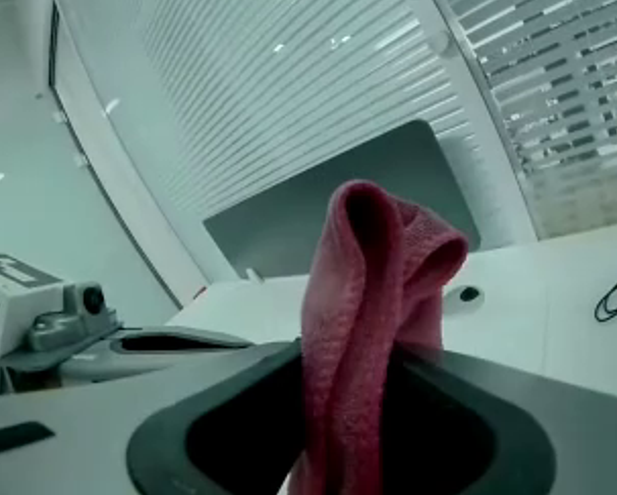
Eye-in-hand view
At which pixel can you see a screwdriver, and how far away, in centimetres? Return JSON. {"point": null, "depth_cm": null}
From the camera, how far is the cloth, in centimetres? Return JSON. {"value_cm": 9.1}
